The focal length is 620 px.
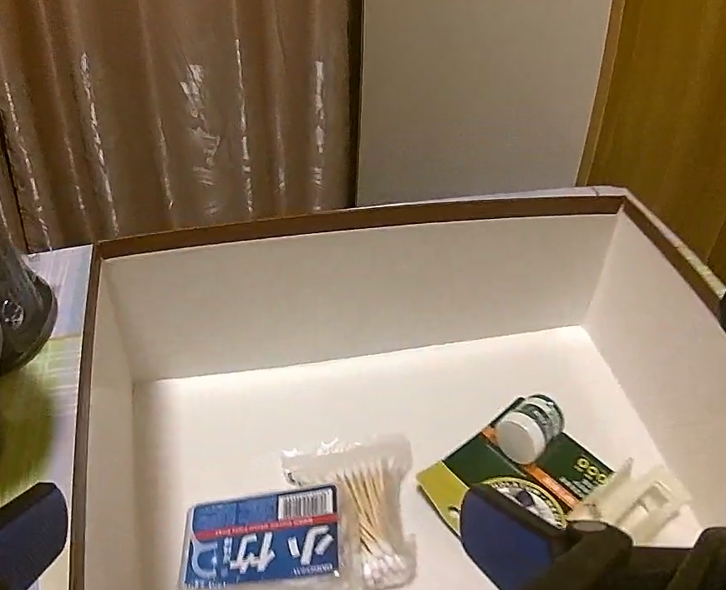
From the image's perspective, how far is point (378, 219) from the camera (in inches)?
14.09

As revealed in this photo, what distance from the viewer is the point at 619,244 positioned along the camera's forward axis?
407mm

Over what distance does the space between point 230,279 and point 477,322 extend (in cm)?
17.7

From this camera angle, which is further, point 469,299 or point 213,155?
point 213,155

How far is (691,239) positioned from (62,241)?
4.392 ft

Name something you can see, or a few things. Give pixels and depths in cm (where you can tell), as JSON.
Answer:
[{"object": "open cardboard box", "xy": [103, 390]}, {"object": "small white-capped bottle", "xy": [528, 424], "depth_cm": 34.9}, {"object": "flat green-and-yellow carton", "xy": [528, 474], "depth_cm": 35.4}, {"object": "blue-labelled clear plastic pack", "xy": [268, 548]}]

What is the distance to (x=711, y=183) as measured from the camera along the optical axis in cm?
75.0

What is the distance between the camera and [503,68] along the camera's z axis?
2.621 feet

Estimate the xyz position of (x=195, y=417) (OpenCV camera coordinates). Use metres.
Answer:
(-0.104, 0.077, 0.375)

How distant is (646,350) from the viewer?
1.282 ft

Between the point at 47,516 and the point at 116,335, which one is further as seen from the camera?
the point at 116,335

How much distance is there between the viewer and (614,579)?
0.277 ft

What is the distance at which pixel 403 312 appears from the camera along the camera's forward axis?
40.7cm

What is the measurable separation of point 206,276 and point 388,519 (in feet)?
0.556

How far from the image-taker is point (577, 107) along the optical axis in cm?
66.5

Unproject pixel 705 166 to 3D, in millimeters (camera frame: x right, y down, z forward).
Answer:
(460, -173, 726)

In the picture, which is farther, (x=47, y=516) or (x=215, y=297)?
(x=215, y=297)

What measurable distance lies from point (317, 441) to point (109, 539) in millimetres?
159
